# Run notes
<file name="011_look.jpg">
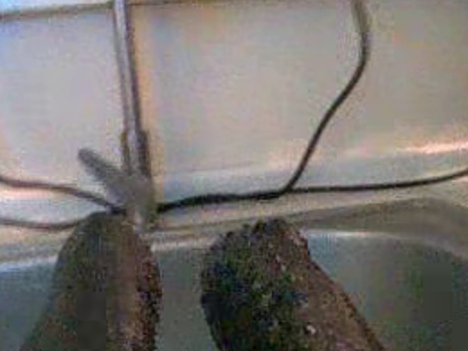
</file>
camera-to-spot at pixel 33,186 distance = 0.621 metres.
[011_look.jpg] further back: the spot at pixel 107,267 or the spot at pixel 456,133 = The spot at pixel 456,133.
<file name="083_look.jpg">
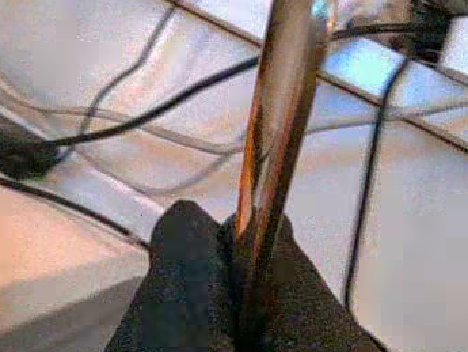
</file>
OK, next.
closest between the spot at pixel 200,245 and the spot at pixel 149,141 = The spot at pixel 200,245.
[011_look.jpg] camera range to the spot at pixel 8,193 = 0.667 metres.
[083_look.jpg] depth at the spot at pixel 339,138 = 0.441 metres.
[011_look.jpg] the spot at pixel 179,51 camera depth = 0.688 metres.
